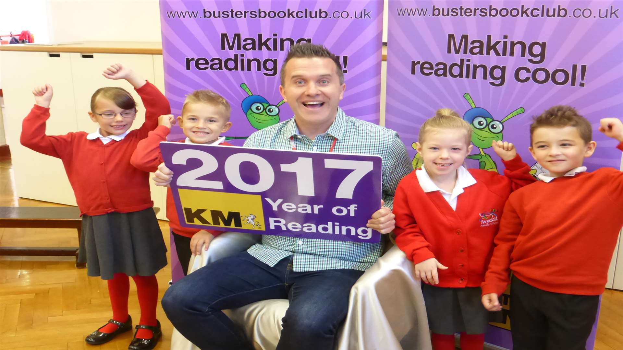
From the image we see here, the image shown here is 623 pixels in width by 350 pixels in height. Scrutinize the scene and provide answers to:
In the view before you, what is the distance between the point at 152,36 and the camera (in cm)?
459

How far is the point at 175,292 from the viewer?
5.83 feet

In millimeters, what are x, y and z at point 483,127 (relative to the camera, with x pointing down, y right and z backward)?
(-192, 692, -2061)

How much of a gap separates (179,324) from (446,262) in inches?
37.7

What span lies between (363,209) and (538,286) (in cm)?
62

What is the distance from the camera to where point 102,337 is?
2.45 metres

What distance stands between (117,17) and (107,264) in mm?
3159

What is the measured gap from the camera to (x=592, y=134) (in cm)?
174

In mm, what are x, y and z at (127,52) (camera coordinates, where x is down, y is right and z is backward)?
(-899, -1355, -3775)

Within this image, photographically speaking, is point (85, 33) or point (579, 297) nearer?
point (579, 297)

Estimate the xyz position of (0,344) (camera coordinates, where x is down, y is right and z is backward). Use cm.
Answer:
(81, -149, -246)

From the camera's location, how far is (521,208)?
67.4 inches

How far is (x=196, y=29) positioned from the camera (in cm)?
235

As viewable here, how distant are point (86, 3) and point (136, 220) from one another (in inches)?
132

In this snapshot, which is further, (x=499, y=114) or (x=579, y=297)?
(x=499, y=114)

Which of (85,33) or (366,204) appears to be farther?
(85,33)

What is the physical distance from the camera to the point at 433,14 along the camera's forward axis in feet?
6.67

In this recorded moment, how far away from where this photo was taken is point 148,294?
7.89 ft

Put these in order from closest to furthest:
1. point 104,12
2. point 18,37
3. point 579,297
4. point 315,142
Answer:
point 579,297, point 315,142, point 104,12, point 18,37

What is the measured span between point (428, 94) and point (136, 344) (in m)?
1.74

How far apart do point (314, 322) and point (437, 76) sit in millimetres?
1105

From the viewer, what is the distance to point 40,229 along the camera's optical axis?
4.00 metres

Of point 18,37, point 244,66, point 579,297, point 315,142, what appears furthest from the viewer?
point 18,37
